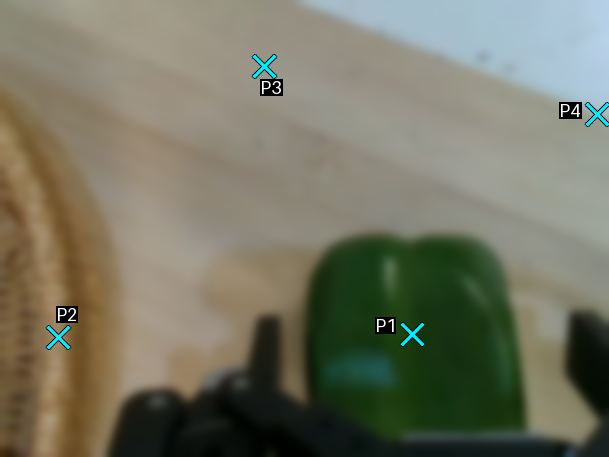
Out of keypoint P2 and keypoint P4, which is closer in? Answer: Keypoint P2.
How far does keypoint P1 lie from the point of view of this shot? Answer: ~6.9 inches.
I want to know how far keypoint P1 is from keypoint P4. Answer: ~4.8 inches.
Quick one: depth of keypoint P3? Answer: ~10.0 inches.
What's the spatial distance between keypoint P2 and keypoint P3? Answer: ~5.3 inches.
